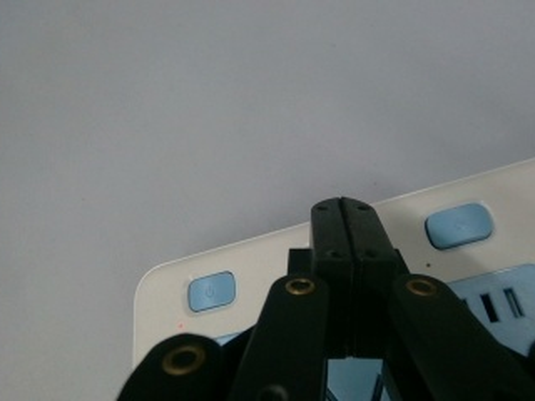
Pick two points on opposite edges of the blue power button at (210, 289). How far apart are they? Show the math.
Actual span ≈ 1.2 cm
Edges: (208, 276), (215, 309)
Span in pixels = √((215 − 208)² + (309 − 276)²) = 34 px
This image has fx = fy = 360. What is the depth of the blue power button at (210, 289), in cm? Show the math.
Depth = focal length × actual span ÷ span in pixels = 360 × 1.2 ÷ 34 = 12.7 cm
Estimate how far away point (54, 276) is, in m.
0.189
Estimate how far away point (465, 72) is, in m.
0.162
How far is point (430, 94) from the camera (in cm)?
16.3
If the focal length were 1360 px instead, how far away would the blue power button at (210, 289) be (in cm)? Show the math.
Depth = focal length × actual span ÷ span in pixels = 1360 × 1.2 ÷ 34 = 48.0 cm
